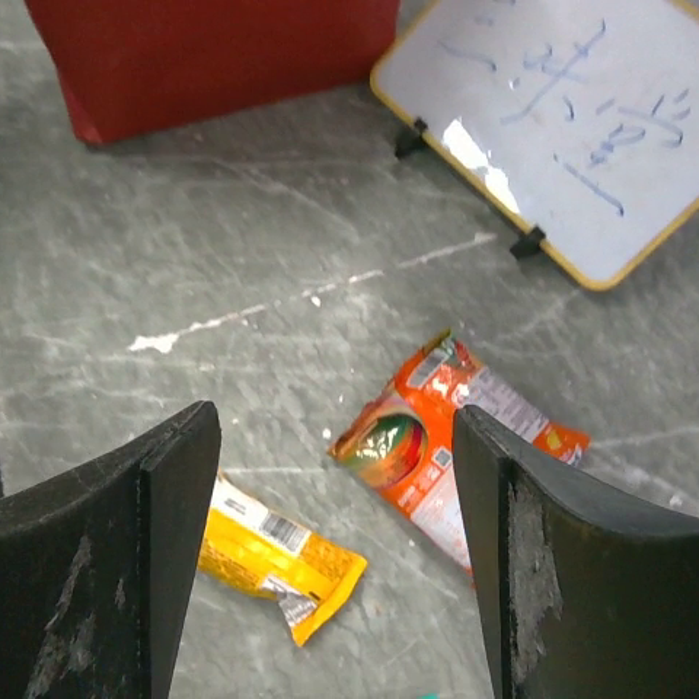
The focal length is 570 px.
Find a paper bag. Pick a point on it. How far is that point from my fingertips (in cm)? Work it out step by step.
Where the fingertips would meet: pixel (345, 410), depth ≈ 14.9 cm
Paper bag: pixel (216, 58), depth ≈ 47.8 cm
Forward = object depth - fingertip depth = 47.8 - 14.9 = 32.9 cm
Right of the fingertips ≈ -11.6 cm
Down from the fingertips ≈ -25.8 cm
Distance = √(forward² + right² + down²) = √(32.9² + (-11.6)² + (-25.8)²) = 43.4 cm
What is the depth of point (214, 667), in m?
0.357
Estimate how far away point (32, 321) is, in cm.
44.5
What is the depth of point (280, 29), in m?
0.474
